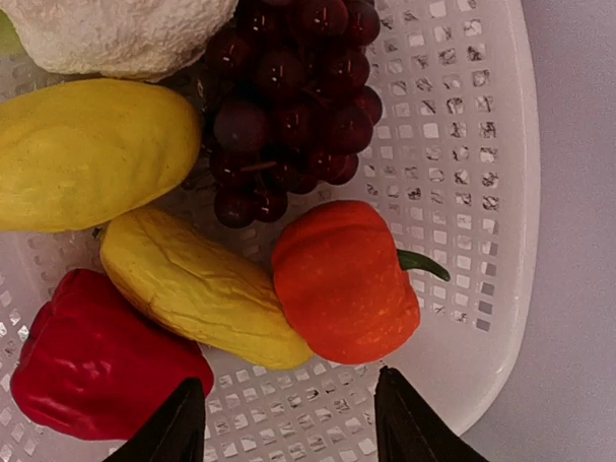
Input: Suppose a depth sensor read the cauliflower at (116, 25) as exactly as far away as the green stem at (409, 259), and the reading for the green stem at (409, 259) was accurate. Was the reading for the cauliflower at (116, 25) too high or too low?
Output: Too high
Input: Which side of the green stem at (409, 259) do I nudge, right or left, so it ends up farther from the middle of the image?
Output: Left
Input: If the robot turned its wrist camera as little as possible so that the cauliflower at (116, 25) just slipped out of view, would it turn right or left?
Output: Right
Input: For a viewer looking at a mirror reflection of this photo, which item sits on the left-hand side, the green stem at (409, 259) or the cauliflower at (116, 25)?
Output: The green stem
